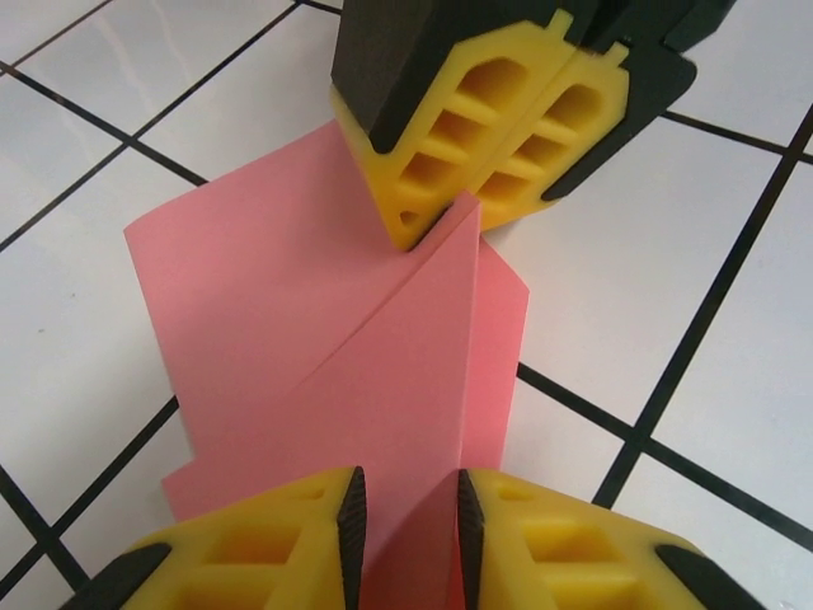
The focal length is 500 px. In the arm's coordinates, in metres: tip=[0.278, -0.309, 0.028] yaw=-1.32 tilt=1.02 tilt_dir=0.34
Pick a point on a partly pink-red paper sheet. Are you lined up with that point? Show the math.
Partly pink-red paper sheet: at (323, 348)
Where the gripper would land, going straight down: (418, 501)
Gap right in the picture ~ -0.026 m
Gap up in the picture ~ 0.041 m
Picture right, in the arm's axes = (cos(yaw), sin(yaw)) = (cos(-1.32), sin(-1.32)) = (0.248, -0.969)
Picture up, in the arm's axes = (-sin(yaw), cos(yaw)) = (0.969, 0.248)
Move = gap right * picture right + gap up * picture up = -0.026 * (0.248, -0.969) + 0.041 * (0.969, 0.248) = (0.033, 0.035) m
Goal = tip + move = (0.278, -0.309) + (0.033, 0.035) = (0.311, -0.274) m
Distance to move = sqrt(0.033**2 + 0.035**2) = 0.048 m
Lined up (within 0.02 m)? 0.048 >= 0.02, so no
